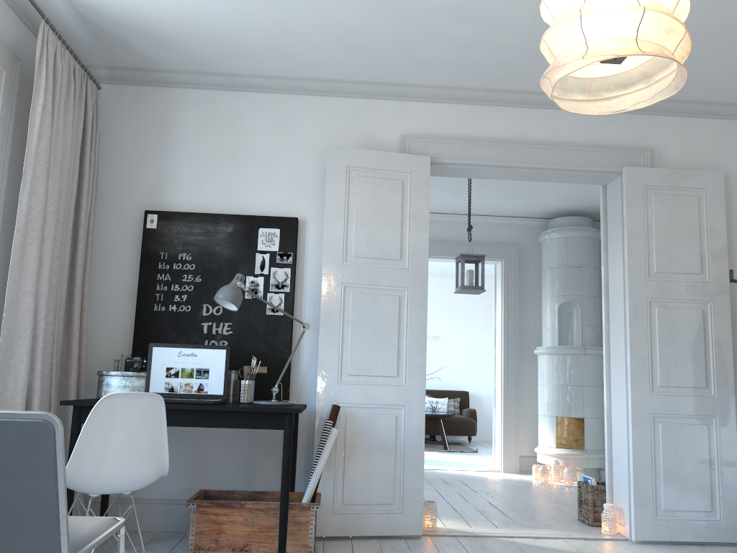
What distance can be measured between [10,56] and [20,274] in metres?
1.15

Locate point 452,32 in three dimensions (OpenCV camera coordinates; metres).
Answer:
(0.46, -1.41, 3.52)

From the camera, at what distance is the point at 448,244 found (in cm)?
717

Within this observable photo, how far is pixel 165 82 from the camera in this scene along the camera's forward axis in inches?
162

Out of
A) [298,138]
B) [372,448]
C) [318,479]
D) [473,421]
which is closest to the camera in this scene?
[318,479]

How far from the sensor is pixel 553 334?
6687mm

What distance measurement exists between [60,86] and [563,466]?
5538 mm

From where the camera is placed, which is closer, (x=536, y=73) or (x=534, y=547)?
(x=534, y=547)

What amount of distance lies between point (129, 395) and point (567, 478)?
4.67m

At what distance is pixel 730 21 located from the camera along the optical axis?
3327 mm

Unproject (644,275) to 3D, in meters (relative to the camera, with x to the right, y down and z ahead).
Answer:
(1.75, -0.08, 4.05)

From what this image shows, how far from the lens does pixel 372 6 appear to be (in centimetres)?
330

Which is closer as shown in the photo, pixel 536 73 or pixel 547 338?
pixel 536 73

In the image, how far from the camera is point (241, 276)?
3.52 meters

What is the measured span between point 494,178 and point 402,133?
2.35 ft

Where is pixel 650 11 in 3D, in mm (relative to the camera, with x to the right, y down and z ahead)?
(599, -589, 1356)

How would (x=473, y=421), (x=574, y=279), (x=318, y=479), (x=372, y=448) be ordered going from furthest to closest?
1. (x=473, y=421)
2. (x=574, y=279)
3. (x=372, y=448)
4. (x=318, y=479)

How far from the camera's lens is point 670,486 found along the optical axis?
152 inches

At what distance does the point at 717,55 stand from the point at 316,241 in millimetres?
2583

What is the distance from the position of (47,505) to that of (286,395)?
2.34 m

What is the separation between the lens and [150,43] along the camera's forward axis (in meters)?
3.75

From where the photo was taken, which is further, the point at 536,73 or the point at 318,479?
the point at 536,73

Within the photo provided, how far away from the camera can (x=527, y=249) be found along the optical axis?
23.8 feet
